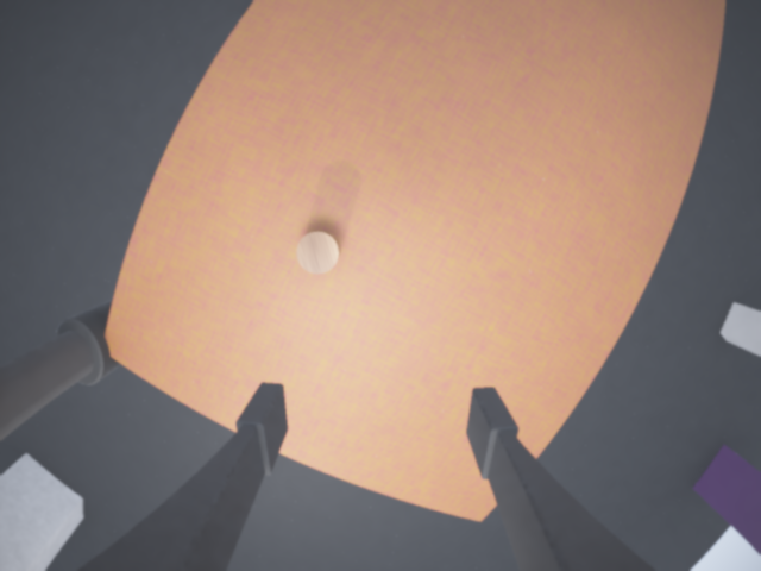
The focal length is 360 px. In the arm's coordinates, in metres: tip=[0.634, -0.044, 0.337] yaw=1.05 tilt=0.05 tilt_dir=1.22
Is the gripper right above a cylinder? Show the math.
Cylinder: at (319, 251)
Spot straight below the gripper: (367, 281)
Offset right in the image ≈ -0.043 m
Offset up in the image ≈ 0.033 m
Image right, in the arm's axes = (cos(yaw), sin(yaw)) = (cos(1.05), sin(1.05)) = (0.498, 0.867)
Image up, in the arm's axes = (-sin(yaw), cos(yaw)) = (-0.867, 0.498)
Move = offset right × image right + offset up × image up = -0.043 × (0.498, 0.867) + 0.033 × (-0.867, 0.498) = (-0.050, -0.021) m
New position = tip + move = (0.634, -0.044) + (-0.050, -0.021) = (0.584, -0.065) m
Distance to move = √((-0.050)² + (-0.021)²) = 0.054 m
Lined up (within 0.02 m)? 0.054 ≥ 0.02, so no
